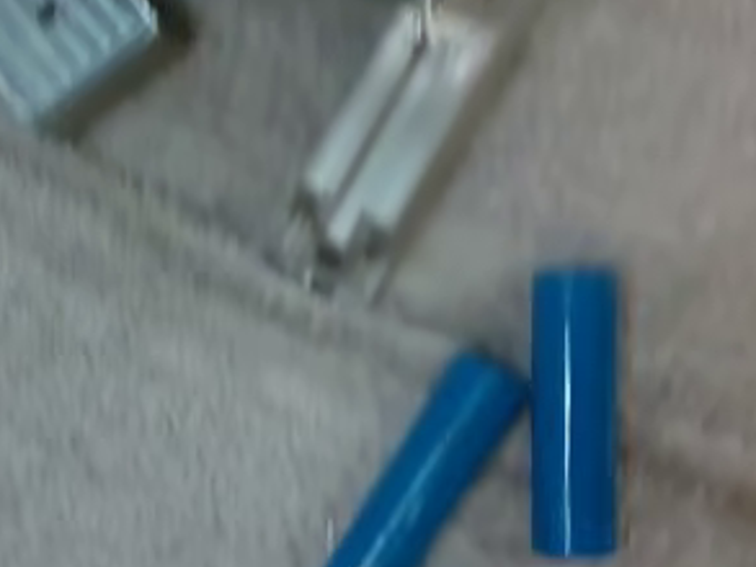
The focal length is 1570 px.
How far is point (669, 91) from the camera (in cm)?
34.8
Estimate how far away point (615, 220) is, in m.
0.350
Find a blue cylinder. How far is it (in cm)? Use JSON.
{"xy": [476, 400], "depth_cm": 34.2}
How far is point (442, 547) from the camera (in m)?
0.358
